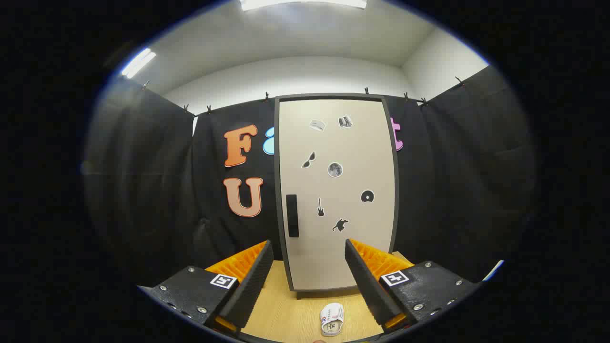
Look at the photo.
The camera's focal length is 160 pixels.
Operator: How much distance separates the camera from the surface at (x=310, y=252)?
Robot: Looks like 44 cm.
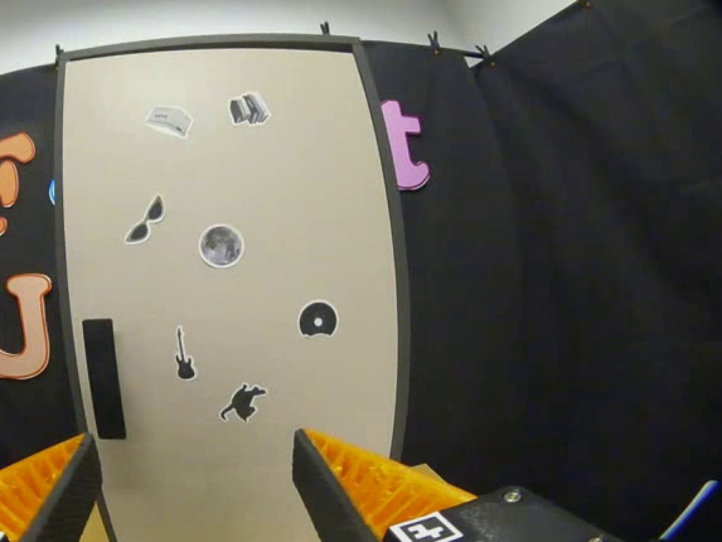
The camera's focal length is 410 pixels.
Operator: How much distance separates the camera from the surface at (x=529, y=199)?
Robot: Looks like 99 cm.
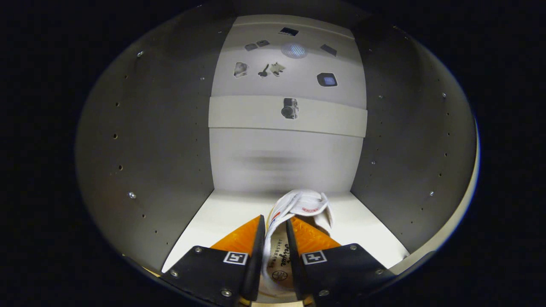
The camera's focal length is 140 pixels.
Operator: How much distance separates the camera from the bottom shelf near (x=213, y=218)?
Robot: Looks like 21 cm.
